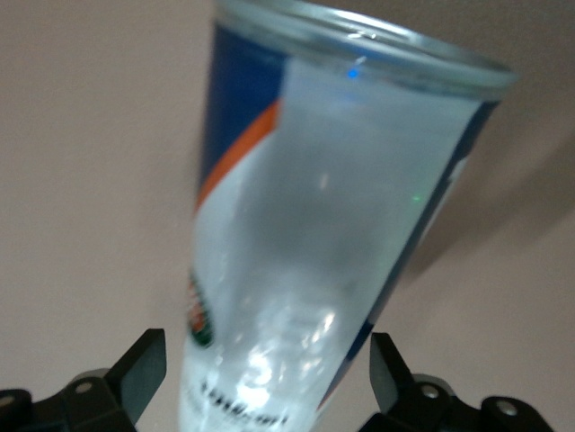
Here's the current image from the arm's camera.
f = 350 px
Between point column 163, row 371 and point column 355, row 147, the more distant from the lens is point column 163, row 371.
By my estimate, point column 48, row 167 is 184 millimetres from the camera.
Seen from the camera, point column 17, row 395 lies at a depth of 98 millimetres.
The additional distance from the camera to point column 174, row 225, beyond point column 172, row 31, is 52 millimetres.
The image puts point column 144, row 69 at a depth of 144 millimetres.
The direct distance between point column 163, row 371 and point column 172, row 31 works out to 140 millimetres.
